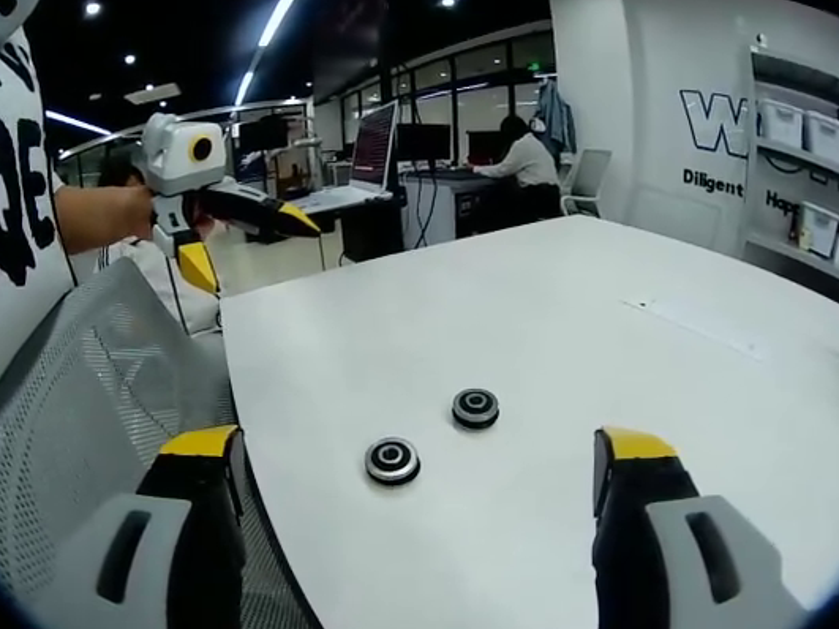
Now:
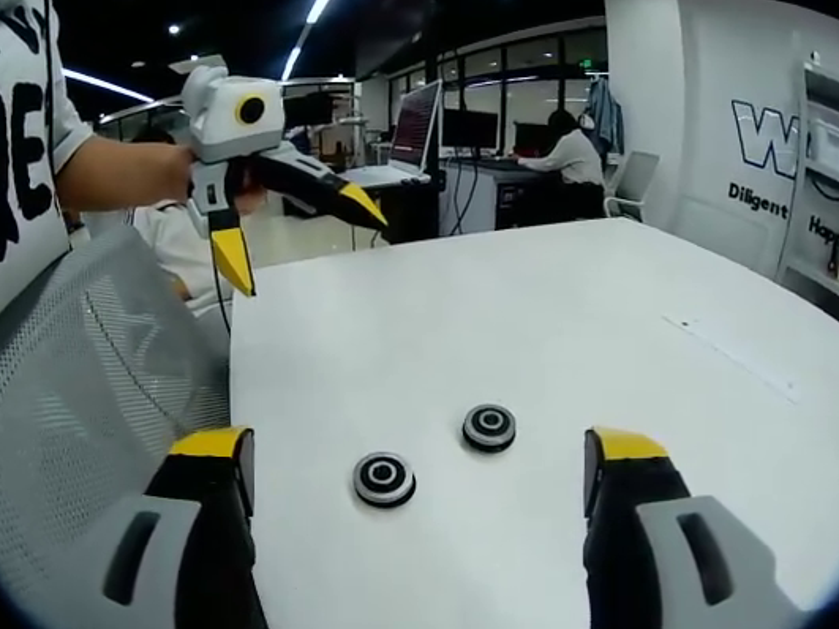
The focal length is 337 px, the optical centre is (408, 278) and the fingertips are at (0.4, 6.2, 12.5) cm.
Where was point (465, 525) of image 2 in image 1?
[467, 491]
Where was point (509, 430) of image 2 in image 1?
[493, 408]
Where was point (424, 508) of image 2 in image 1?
[428, 483]
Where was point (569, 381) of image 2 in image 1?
[541, 364]
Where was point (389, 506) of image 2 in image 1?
[398, 483]
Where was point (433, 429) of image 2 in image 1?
[425, 413]
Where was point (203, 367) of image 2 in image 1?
[208, 387]
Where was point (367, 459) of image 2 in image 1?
[376, 444]
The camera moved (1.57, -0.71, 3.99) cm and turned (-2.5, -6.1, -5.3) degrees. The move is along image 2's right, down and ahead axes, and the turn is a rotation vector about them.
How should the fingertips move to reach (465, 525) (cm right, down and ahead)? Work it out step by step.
Match in image 1: (467, 491)
Lens distortion: too large to triangulate
Depth by eye ≈ 17.4 cm
Right of the camera ≈ 3.7 cm
Down from the camera ≈ 16.2 cm
From the fingertips = (right, down, depth) - fingertips = (3.7, 16.2, 17.4) - (0.4, 6.2, 12.5) = (3.3, 10.0, 4.9) cm
Between the fingers? no
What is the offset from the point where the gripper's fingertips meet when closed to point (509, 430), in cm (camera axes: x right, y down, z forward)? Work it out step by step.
Match in image 1: (493, 408)
Lens distortion: too large to triangulate
Depth by eye ≈ 23.2 cm
Right of the camera ≈ 7.8 cm
Down from the camera ≈ 11.7 cm
From the fingertips = (right, down, depth) - fingertips = (7.8, 11.7, 23.2) - (0.4, 6.2, 12.5) = (7.4, 5.5, 10.7) cm
Between the fingers? no
